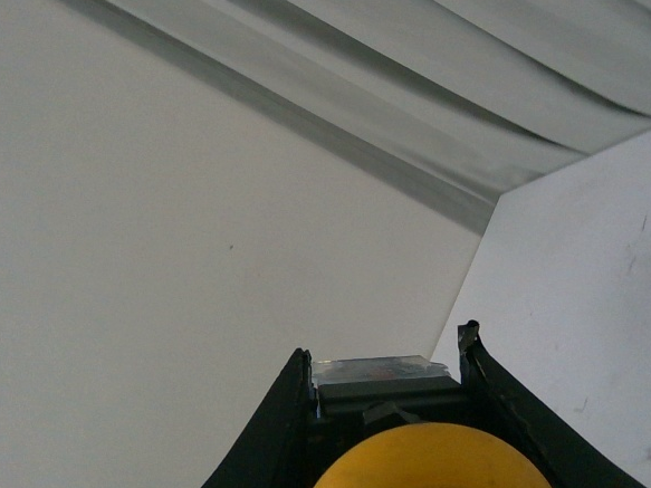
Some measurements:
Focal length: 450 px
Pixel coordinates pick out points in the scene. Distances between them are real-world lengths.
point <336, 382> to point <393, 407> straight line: 0.014 metres
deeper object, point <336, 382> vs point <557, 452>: point <336, 382>
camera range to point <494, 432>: 0.077 metres
